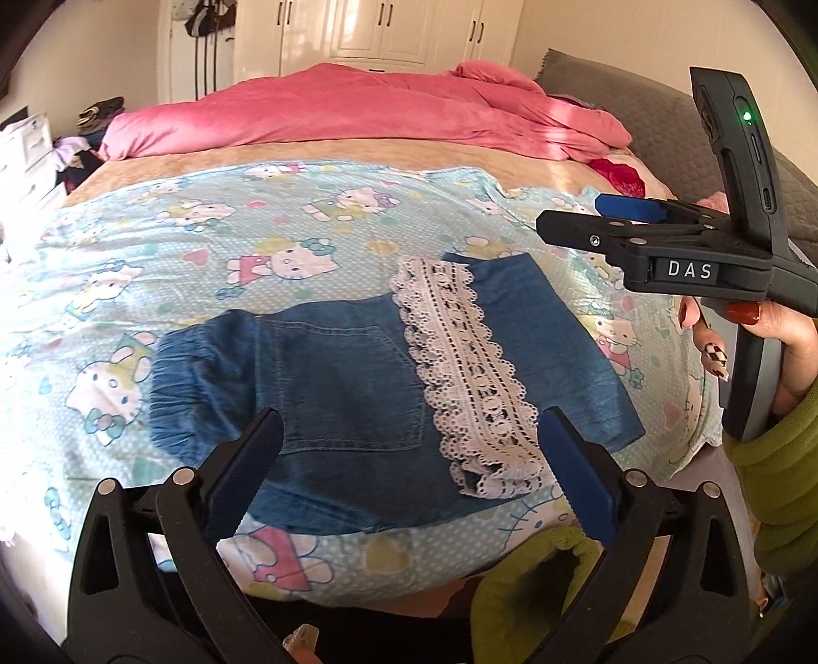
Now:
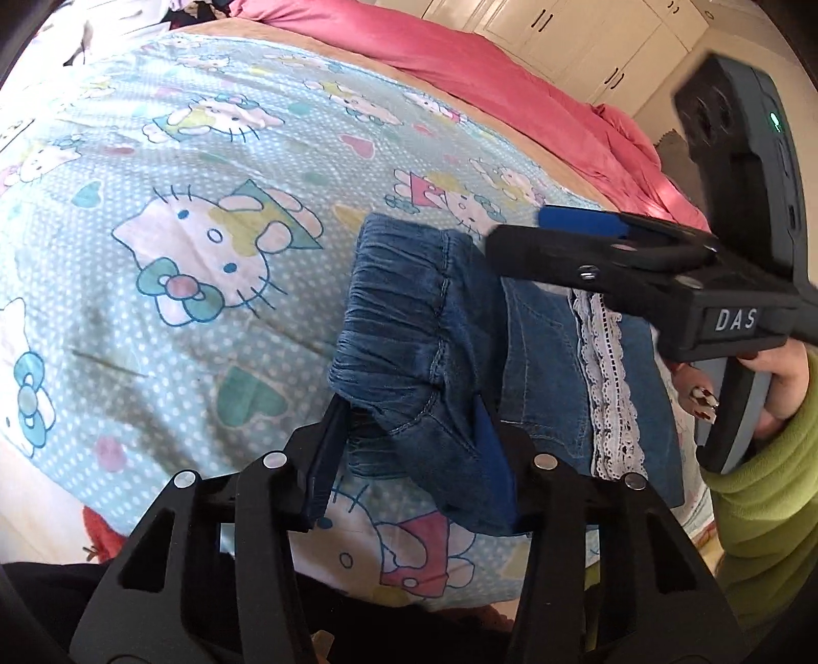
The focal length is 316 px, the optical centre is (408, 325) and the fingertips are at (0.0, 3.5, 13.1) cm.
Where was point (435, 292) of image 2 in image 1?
[190, 375]
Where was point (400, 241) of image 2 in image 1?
[170, 350]
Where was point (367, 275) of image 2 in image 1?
[155, 382]
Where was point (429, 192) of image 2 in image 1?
[255, 266]
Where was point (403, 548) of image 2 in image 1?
[254, 551]
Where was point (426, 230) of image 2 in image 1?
[184, 332]
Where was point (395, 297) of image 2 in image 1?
[171, 388]
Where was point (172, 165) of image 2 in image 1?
[81, 345]
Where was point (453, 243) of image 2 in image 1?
[198, 333]
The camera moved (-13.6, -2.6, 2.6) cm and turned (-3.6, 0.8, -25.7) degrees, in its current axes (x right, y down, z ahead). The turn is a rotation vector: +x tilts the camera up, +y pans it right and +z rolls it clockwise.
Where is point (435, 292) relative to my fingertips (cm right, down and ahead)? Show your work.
In image 1: (190, 375)
Lens distortion: too large to triangulate
Estimated depth ≈ 12.0 cm
Right of the camera = (x − centre x) × depth / focal length = (435 − 408) × 12.0 / 316 = 1.0 cm
Down from the camera = (y − centre y) × depth / focal length = (292 − 325) × 12.0 / 316 = -1.3 cm
From the fingertips = (right, down, depth) − fingertips = (1.0, -1.3, 12.0) − (0.0, 3.5, 13.1) = (1.0, -4.8, -1.1) cm
Is that point where the fingertips would close? no
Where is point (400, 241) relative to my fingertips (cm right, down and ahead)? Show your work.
In image 1: (170, 350)
Lens distortion: too large to triangulate
Estimated depth ≈ 12.5 cm
Right of the camera = (x − centre x) × depth / focal length = (400 − 408) × 12.5 / 316 = -0.3 cm
Down from the camera = (y − centre y) × depth / focal length = (241 − 325) × 12.5 / 316 = -3.3 cm
From the fingertips = (right, down, depth) − fingertips = (-0.3, -3.3, 12.5) − (0.0, 3.5, 13.1) = (-0.3, -6.8, -0.6) cm
Is that point where the fingertips would close? no
